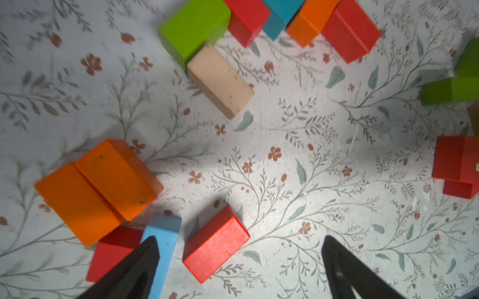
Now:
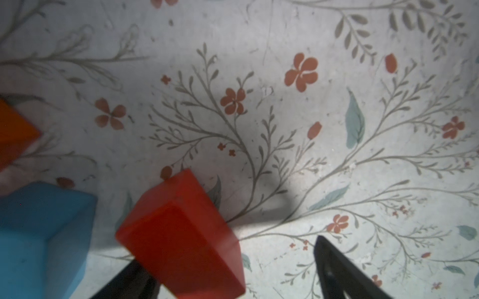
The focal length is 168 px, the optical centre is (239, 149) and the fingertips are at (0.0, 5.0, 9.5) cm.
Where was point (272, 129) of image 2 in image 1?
[265, 178]
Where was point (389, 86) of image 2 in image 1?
[312, 156]
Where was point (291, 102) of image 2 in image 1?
[272, 165]
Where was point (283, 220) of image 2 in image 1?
[275, 227]
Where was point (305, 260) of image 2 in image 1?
[292, 254]
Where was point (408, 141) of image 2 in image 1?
[328, 179]
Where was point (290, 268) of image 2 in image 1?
[284, 261]
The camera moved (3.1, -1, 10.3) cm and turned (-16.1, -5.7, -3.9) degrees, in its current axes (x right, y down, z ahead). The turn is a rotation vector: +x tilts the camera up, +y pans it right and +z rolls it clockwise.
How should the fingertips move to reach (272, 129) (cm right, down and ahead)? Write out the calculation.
In image 1: (265, 178)
Lens distortion: small, but non-square pixels can throw off triangulation
Depth by eye ≈ 8.9 cm
Right of the camera = (x − centre x) × depth ÷ focal length = (272 − 239) × 8.9 ÷ 168 = 1.7 cm
Down from the camera = (y − centre y) × depth ÷ focal length = (129 − 149) × 8.9 ÷ 168 = -1.1 cm
Offset = (right, down, depth) − fingertips = (1.7, -1.1, 8.9) − (0.0, 5.0, 9.5) = (1.7, -6.1, -0.6) cm
Between the fingers? no
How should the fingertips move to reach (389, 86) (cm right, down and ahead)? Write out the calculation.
In image 1: (312, 156)
Lens distortion: small
Corrected for the turn = (312, 156) rotated by (16.1, 5.7, 3.9) degrees = (336, 113)
Parallax in x = 336 − 389 = -53 px
Pixels from centre = 336 − 239 = 97 px
Depth = (focal length × move right − pixels from centre × move ahead) ÷ parallax = (168 × 3.1 − 97 × 10.3) ÷ (-53) = (520.8 − 999.1) ÷ (-53) = -478.3 ÷ (-53) = 9.0 cm
Right of the camera ≈ 8.1 cm
Down from the camera ≈ -3.2 cm
Offset = (right, down, depth) − fingertips = (8.1, -3.2, 9.0) − (0.0, 5.0, 9.5) = (8.1, -8.2, -0.5) cm
Between the fingers? no
